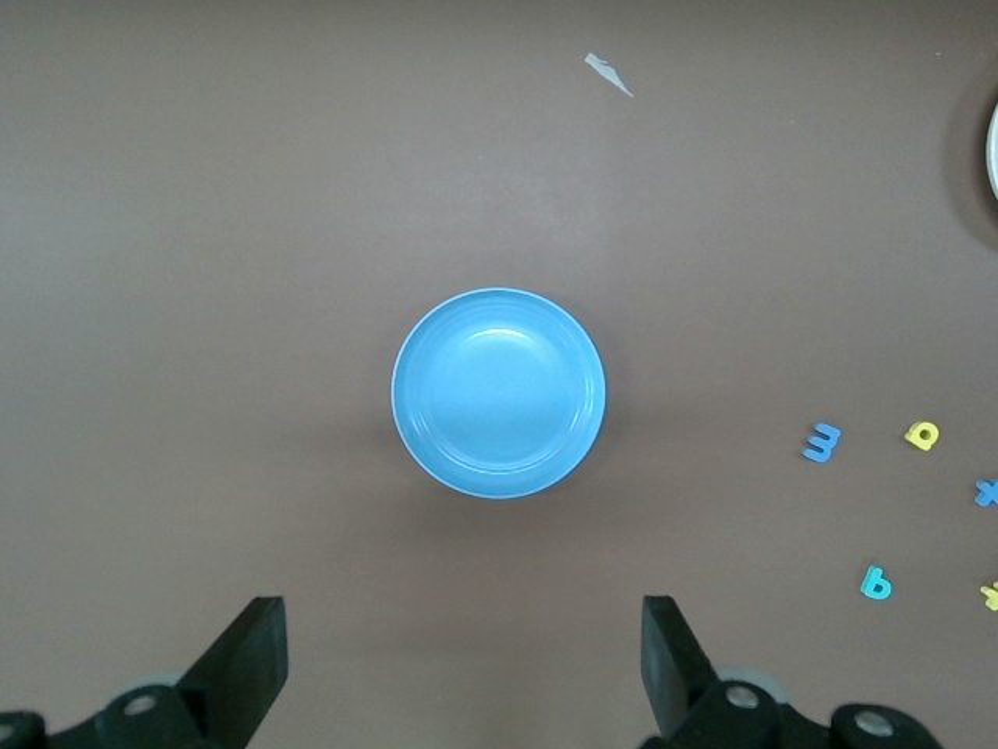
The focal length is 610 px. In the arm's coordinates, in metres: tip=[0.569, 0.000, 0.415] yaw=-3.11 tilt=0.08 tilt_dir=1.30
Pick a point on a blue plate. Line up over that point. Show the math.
Blue plate: at (496, 395)
Spot straight below the gripper: (504, 373)
Error right in the image ~ -0.007 m
Error up in the image ~ -0.022 m
Image right, in the arm's axes = (cos(yaw), sin(yaw)) = (cos(-3.11), sin(-3.11)) = (-1.000, -0.032)
Image up, in the arm's axes = (-sin(yaw), cos(yaw)) = (0.032, -1.000)
Move = error right * image right + error up * image up = -0.007 * (-1.000, -0.032) + (-0.022) * (0.032, -1.000) = (0.006, 0.022) m
Target = tip + move = (0.569, 0.000) + (0.006, 0.022) = (0.575, 0.022) m
Distance to move = sqrt(0.006**2 + 0.022**2) = 0.023 m
Lined up before the move (within 0.02 m)? 0.023 >= 0.02, so no
